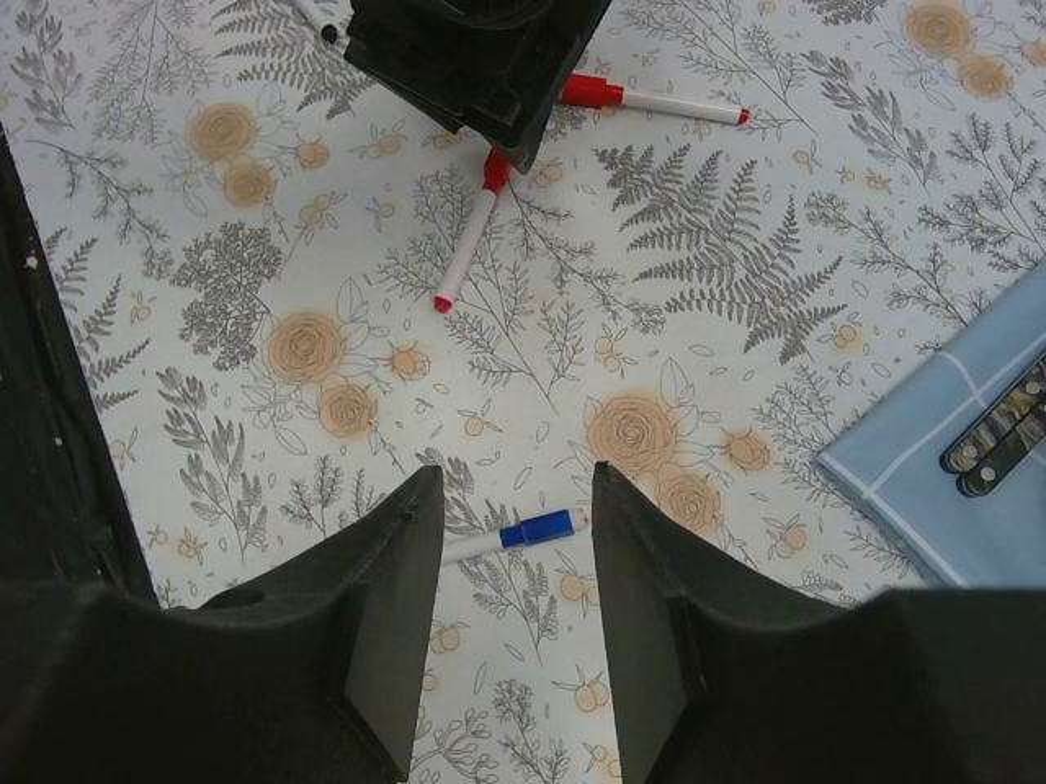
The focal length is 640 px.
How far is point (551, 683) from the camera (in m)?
0.282
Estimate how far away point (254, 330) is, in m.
0.332
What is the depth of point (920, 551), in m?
0.281
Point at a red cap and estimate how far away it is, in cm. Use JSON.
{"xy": [582, 90], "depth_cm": 35.8}
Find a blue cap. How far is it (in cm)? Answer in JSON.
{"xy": [549, 526], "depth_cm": 28.9}
